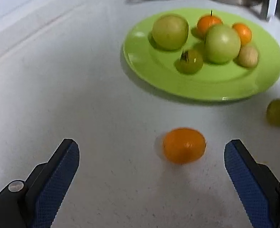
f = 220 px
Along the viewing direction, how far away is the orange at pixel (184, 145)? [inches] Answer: 6.7 inches
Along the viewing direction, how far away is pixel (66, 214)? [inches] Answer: 6.4 inches
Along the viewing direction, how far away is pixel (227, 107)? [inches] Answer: 8.7 inches
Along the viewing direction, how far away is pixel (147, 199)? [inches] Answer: 6.6 inches
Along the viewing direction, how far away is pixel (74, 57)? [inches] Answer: 12.3 inches
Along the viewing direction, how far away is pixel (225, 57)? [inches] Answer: 9.5 inches
